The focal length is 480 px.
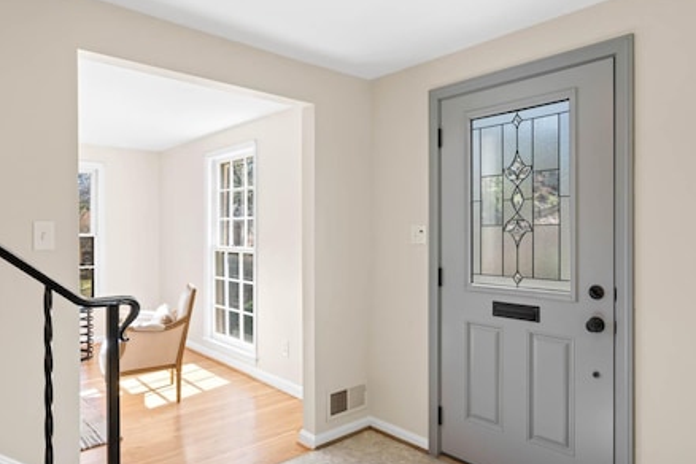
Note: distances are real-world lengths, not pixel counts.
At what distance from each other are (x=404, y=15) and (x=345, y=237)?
143 centimetres

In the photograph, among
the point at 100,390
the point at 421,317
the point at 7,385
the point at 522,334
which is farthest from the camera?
the point at 100,390

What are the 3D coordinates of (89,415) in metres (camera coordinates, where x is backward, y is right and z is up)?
(-3.59, -1.95, -1.39)

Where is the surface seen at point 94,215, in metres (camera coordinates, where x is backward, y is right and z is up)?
(-5.81, -3.04, 0.19)

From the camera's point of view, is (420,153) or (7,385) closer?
(7,385)

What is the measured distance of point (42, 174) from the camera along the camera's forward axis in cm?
208

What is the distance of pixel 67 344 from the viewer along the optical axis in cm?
212

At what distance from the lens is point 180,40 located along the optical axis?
2.55m

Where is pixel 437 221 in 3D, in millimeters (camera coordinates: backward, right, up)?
(-2958, 555, 60)

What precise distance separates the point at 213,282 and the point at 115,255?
144cm

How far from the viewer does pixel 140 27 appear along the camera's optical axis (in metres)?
2.41

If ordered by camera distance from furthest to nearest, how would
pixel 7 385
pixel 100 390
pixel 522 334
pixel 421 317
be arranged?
1. pixel 100 390
2. pixel 421 317
3. pixel 522 334
4. pixel 7 385

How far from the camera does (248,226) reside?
4869 millimetres

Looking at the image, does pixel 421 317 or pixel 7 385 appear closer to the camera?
pixel 7 385

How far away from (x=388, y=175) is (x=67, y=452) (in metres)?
2.36

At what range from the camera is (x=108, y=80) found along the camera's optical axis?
11.3 ft

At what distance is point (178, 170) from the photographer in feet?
19.4

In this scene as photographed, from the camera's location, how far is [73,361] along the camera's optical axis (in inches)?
84.5

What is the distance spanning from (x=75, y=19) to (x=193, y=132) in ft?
9.88

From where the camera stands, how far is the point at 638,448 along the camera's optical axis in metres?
2.11

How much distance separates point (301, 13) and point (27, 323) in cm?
189

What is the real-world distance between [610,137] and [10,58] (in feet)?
8.57
